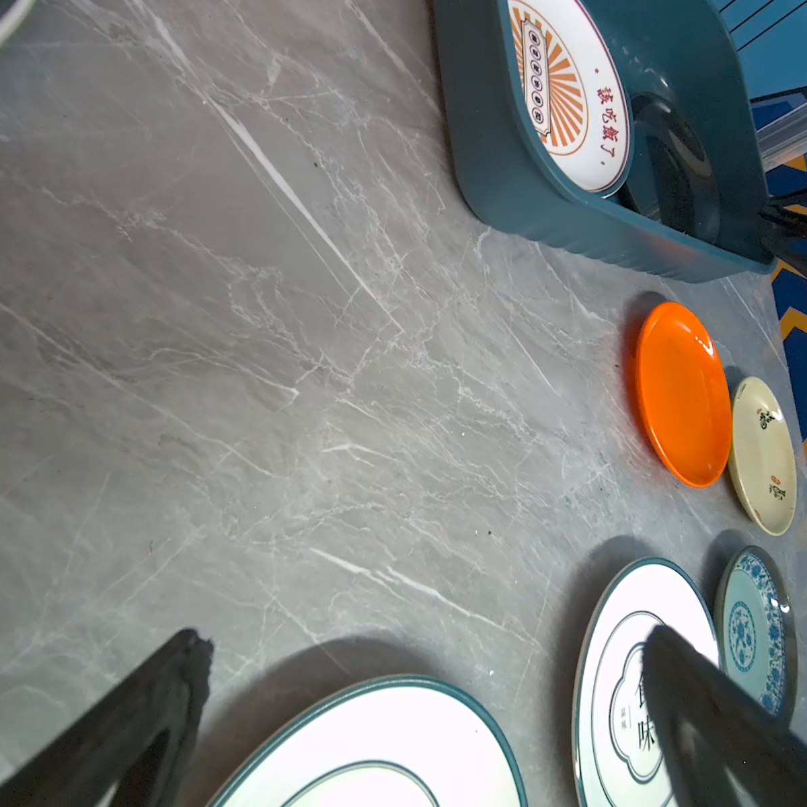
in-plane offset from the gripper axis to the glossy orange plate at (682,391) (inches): right by 9.4 and down by 3.7
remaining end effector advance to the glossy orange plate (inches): 12.2
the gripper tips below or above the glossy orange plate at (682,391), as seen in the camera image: below
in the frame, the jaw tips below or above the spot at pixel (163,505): below
